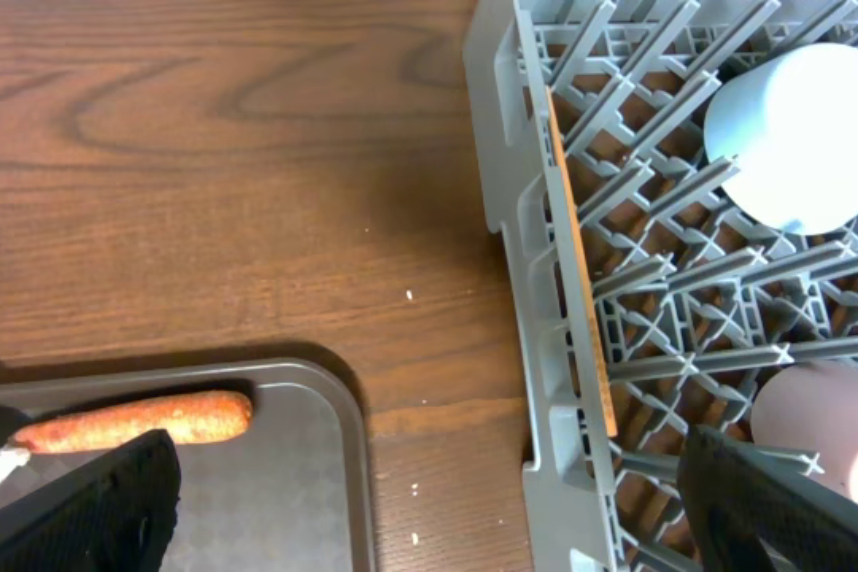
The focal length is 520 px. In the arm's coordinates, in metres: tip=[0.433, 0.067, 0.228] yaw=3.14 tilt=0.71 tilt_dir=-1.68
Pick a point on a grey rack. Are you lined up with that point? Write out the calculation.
Grey rack: at (733, 299)
Going straight down, the gripper lands at: (385, 442)
Error right in the image ~ 0.232 m
Error up in the image ~ 0.092 m
Image right, in the arm's axes = (cos(yaw), sin(yaw)) = (cos(3.14), sin(3.14)) = (-1.000, 0.002)
Image up, in the arm's axes = (-sin(yaw), cos(yaw)) = (-0.002, -1.000)
Move = error right * image right + error up * image up = 0.232 * (-1.000, 0.002) + 0.092 * (-0.002, -1.000) = (-0.232, -0.092) m
New position = tip + move = (0.433, 0.067) + (-0.232, -0.092) = (0.201, -0.025) m
Distance to move = sqrt((-0.232)**2 + (-0.092)**2) = 0.250 m
Lined up (within 0.02 m)? 0.250 >= 0.02, so no
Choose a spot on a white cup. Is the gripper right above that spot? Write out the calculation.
White cup: at (814, 118)
Going straight down, the gripper lands at: (385, 442)
Error right in the image ~ 0.235 m
Error up in the image ~ 0.176 m
Image right, in the arm's axes = (cos(yaw), sin(yaw)) = (cos(3.14), sin(3.14)) = (-1.000, 0.002)
Image up, in the arm's axes = (-sin(yaw), cos(yaw)) = (-0.002, -1.000)
Move = error right * image right + error up * image up = 0.235 * (-1.000, 0.002) + 0.176 * (-0.002, -1.000) = (-0.235, -0.176) m
New position = tip + move = (0.433, 0.067) + (-0.235, -0.176) = (0.198, -0.109) m
Distance to move = sqrt((-0.235)**2 + (-0.176)**2) = 0.294 m
Lined up (within 0.02 m)? 0.294 >= 0.02, so no
